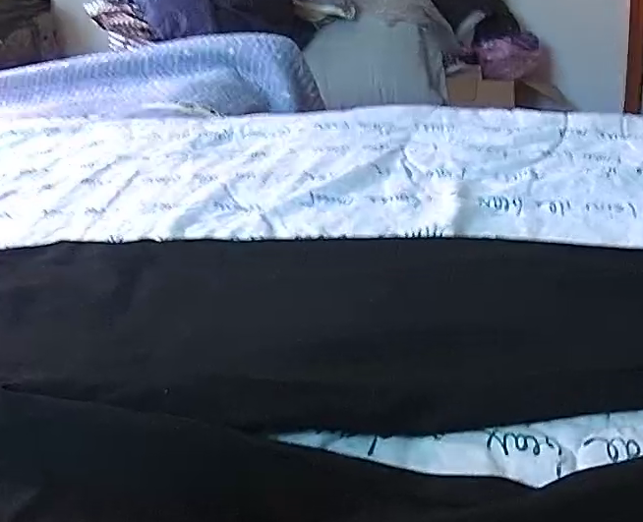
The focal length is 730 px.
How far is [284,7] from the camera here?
6.730 feet

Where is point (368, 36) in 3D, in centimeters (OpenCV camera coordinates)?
(13.3, -66.8, 210.1)

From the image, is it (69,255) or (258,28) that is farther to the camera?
(258,28)

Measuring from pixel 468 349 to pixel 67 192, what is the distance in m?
0.45

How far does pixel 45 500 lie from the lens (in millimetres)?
267

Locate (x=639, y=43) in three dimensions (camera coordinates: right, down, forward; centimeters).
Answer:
(114.9, -83.5, 244.4)

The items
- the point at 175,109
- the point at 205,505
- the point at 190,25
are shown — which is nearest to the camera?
the point at 205,505

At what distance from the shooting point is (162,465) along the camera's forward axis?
27.6 centimetres

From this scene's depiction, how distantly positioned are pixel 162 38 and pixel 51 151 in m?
1.28

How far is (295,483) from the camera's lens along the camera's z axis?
0.27 m

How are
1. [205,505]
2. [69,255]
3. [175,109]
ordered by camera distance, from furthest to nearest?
[175,109], [69,255], [205,505]

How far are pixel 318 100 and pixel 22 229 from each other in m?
0.79

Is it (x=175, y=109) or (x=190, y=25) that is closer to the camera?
(x=175, y=109)

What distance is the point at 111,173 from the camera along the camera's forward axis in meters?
0.68

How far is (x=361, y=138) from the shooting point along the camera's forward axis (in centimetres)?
69.6

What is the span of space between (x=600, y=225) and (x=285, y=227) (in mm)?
219

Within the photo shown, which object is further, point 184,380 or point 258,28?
point 258,28

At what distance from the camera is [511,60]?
226.6 centimetres

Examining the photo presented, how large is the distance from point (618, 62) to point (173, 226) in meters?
2.39

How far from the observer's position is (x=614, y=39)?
2.45m

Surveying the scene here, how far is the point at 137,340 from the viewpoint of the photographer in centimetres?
37.9

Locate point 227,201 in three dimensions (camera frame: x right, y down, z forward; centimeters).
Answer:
(-7.4, -4.8, 57.5)

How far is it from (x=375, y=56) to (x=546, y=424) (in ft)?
6.29
